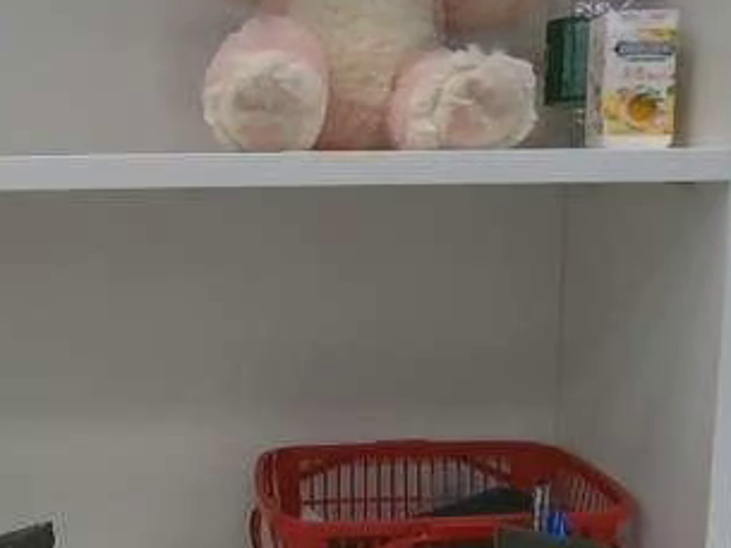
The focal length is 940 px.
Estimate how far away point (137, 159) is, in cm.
50.0
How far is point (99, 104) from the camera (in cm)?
73.3
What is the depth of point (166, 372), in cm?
76.8
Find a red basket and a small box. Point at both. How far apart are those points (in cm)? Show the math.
Red basket: pixel (351, 542), depth ~ 61.2 cm
Small box: pixel (633, 44), depth ~ 54.3 cm
Difference in the image plane ~ 34.4 cm
Depth difference = 61.2 - 54.3 = 6.9 cm
Distance = sqrt(difference in the image plane**2 + depth difference**2) = sqrt(34.4**2 + 6.9**2) = 35.1 cm
